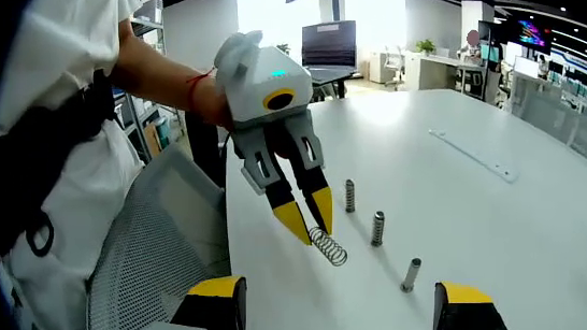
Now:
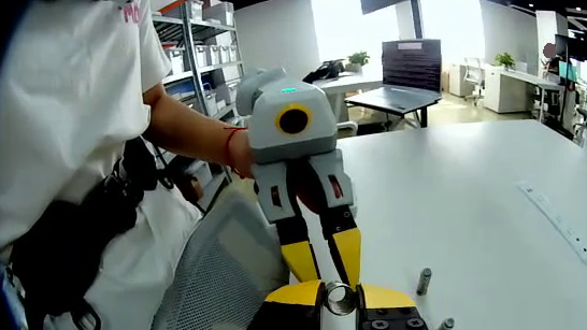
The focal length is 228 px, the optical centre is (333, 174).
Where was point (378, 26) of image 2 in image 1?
[300, 13]
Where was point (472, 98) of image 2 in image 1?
[392, 83]
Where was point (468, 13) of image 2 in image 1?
[392, 3]
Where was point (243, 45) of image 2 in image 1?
[169, 42]
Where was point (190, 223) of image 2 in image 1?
[135, 166]
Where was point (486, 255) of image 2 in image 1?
[407, 178]
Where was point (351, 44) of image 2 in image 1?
[273, 37]
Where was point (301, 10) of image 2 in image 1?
[227, 4]
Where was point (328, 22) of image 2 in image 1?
[252, 16]
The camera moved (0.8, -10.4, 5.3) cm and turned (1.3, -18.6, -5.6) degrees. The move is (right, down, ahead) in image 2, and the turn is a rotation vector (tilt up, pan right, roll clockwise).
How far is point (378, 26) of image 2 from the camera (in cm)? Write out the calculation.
Same point in image 1: (300, 13)
Lens distortion: too large to triangulate
Depth by eye ≈ 358.4 cm
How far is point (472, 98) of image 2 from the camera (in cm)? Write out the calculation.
Same point in image 1: (392, 83)
Lens distortion: too large to triangulate
Depth by eye ≈ 390.3 cm
